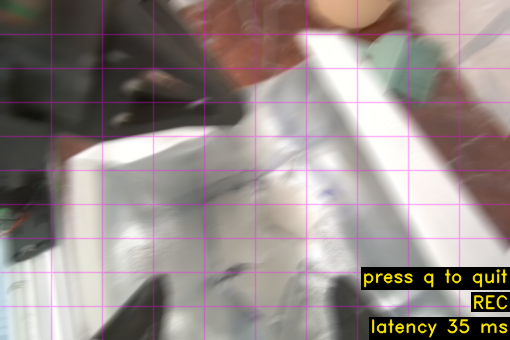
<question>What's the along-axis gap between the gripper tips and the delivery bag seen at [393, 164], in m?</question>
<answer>0.031m</answer>
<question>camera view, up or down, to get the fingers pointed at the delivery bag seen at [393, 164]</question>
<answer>Up</answer>
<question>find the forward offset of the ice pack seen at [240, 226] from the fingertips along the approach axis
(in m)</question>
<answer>0.195m</answer>
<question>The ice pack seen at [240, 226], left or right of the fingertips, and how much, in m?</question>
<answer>Left: 0.014m</answer>
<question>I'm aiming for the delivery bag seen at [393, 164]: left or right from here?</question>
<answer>Right</answer>
